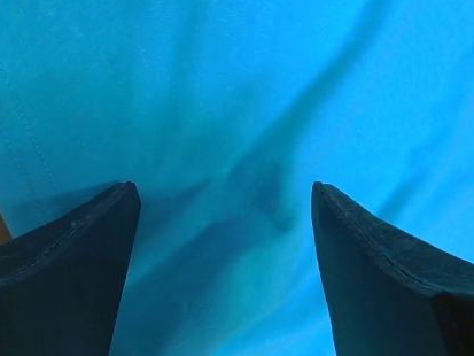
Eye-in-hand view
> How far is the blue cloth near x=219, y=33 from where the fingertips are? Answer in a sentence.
From the fingertips, the distance to the blue cloth comes to 5.5cm.
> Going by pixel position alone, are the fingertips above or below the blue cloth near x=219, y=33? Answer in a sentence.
In the picture, the fingertips are below the blue cloth near x=219, y=33.
